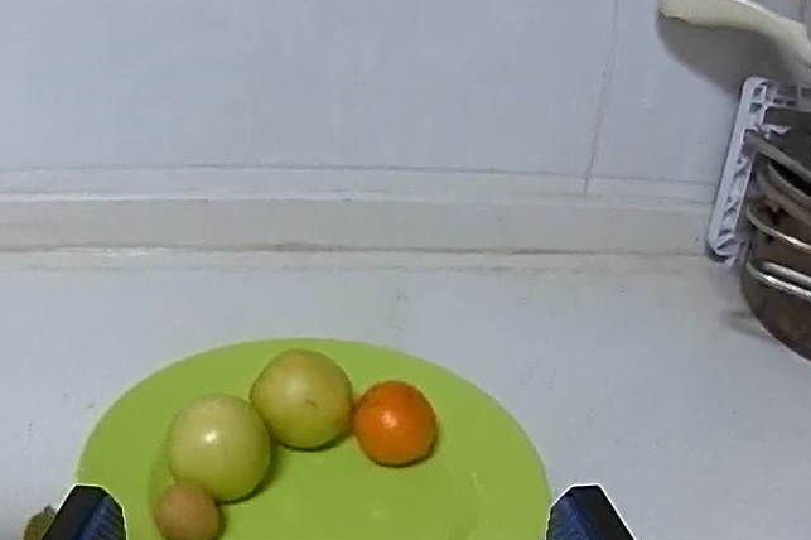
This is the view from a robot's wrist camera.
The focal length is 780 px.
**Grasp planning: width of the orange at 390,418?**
4 centimetres.

